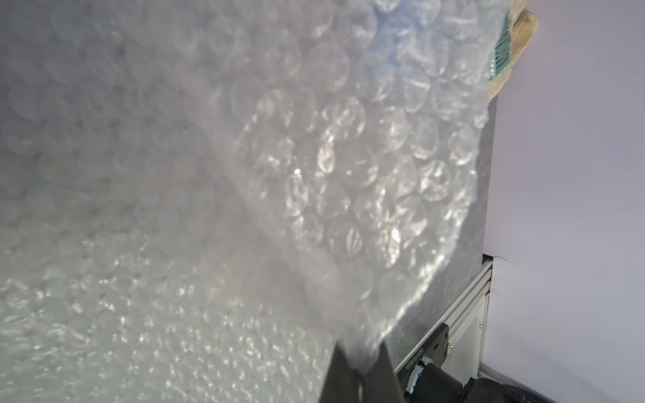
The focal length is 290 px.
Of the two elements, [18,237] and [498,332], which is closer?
[18,237]

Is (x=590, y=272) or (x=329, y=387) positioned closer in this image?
(x=329, y=387)

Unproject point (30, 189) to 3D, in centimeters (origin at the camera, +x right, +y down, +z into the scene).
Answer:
(-8.7, -0.4, 9.6)

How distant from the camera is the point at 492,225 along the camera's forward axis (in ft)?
1.893

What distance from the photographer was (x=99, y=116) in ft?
0.312

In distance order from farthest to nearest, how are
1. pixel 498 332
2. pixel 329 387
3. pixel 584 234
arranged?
pixel 498 332 → pixel 584 234 → pixel 329 387

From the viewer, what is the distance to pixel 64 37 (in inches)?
3.33

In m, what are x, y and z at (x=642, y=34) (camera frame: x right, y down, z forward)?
(0.452, -0.220, 0.346)

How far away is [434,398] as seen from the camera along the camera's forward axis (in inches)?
14.77

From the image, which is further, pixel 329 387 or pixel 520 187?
pixel 520 187

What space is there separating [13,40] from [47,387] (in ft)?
0.371

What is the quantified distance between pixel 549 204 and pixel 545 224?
3.7cm

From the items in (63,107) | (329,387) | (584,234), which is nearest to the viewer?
(329,387)

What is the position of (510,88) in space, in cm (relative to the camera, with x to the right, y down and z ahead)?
(34.5, -19.4, 48.2)

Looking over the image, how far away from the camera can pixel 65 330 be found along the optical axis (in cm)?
12.0

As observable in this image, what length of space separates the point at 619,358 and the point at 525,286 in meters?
0.171

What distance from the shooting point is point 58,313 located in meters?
0.117

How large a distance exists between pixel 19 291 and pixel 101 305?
0.95 inches

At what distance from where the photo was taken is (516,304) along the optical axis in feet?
1.927

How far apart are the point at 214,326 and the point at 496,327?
27.21 inches

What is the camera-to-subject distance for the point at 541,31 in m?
0.429

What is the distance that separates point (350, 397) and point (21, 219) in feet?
0.357

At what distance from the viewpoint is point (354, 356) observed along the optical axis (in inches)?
3.12
